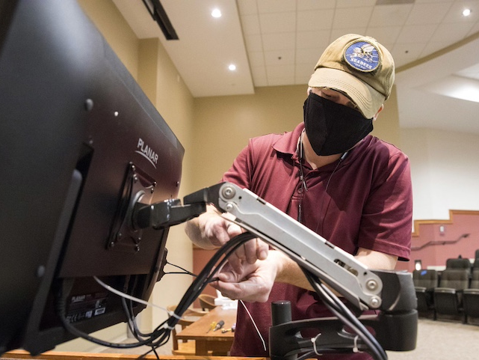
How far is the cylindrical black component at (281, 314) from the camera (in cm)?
68.4
